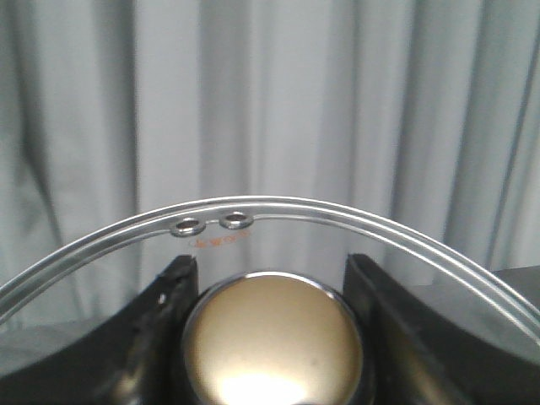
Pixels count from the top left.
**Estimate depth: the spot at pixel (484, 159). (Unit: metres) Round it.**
about 0.71 m

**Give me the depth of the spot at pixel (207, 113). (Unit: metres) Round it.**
about 0.53 m

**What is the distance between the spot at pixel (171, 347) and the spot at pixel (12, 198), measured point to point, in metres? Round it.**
about 0.50 m

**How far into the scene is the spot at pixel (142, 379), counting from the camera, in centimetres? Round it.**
about 6 cm

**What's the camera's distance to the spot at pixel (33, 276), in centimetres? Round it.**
about 17 cm

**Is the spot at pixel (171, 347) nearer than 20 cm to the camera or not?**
yep

